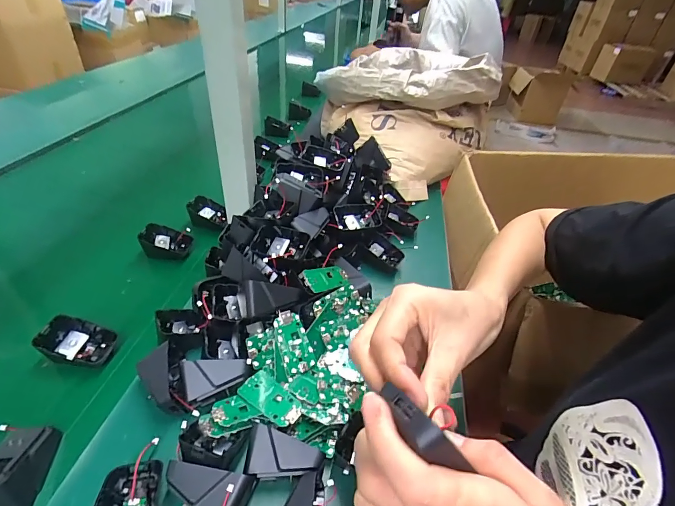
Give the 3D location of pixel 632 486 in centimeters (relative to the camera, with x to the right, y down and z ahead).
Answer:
(17.3, 13.7, 20.7)

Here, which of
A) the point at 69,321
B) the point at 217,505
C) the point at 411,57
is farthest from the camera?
the point at 411,57

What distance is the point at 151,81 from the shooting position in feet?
4.375

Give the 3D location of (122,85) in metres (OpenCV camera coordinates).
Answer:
(-0.755, -0.587, 1.242)

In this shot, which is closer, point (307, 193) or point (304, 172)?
point (307, 193)

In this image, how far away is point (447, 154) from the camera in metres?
0.728

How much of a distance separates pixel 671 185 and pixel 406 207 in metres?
0.515

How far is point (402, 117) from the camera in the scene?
737mm

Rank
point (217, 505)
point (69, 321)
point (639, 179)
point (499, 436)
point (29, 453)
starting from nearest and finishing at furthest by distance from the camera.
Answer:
point (217, 505), point (29, 453), point (69, 321), point (499, 436), point (639, 179)

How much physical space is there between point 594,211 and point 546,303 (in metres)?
0.119

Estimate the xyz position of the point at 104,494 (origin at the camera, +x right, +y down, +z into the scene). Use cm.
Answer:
(-17.9, 18.6, 27.2)

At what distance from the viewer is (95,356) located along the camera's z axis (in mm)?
390

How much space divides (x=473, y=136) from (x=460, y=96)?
0.095m

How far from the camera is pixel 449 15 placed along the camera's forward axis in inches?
40.69

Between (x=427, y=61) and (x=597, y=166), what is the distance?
42.4 cm

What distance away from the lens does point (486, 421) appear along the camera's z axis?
490mm

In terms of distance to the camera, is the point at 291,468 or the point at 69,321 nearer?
the point at 291,468

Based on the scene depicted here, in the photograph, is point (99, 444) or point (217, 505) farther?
point (99, 444)

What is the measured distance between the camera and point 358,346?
218 millimetres

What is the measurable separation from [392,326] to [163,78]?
59.90 inches

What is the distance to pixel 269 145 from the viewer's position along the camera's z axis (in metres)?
0.822

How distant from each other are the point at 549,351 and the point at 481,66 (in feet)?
1.834

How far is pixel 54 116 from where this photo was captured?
1026 millimetres
